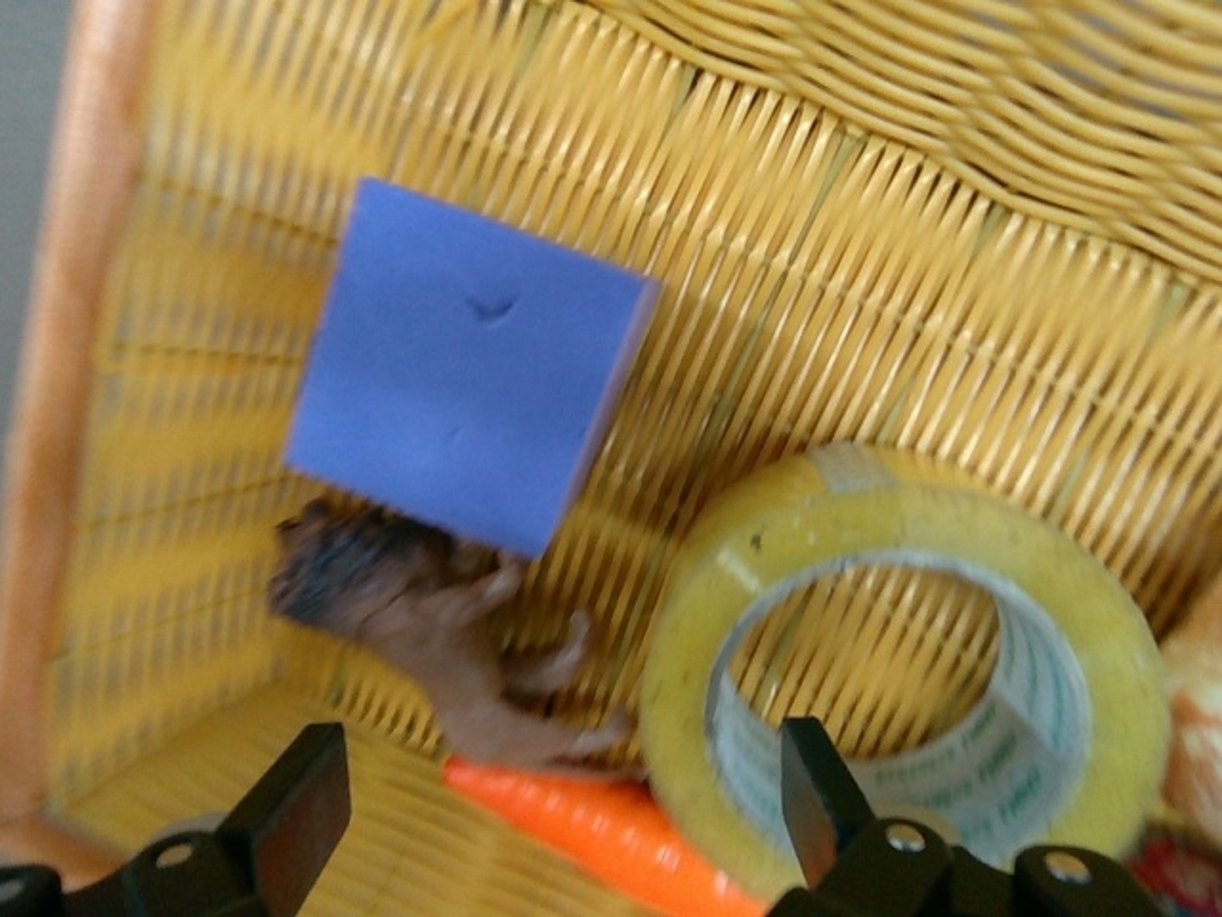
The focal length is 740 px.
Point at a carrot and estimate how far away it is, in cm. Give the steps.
Location: (608, 826)
Endpoints: (586, 869), (638, 784)
Span in pixels = sqrt((638 - 586)^2 + (869 - 784)^2) = 100 px
Physical span ≈ 2.8 cm
Distance = focal length * physical span / span in pixels = 740 * 2.8 / 100 = 20.7 cm
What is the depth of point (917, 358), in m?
0.188
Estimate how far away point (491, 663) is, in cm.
20.5
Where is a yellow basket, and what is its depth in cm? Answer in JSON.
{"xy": [927, 224], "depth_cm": 18.1}
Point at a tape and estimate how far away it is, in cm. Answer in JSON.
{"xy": [1054, 759], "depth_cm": 16.7}
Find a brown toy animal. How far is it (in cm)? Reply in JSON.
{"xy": [371, 577], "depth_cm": 19.4}
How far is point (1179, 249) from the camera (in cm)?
16.9
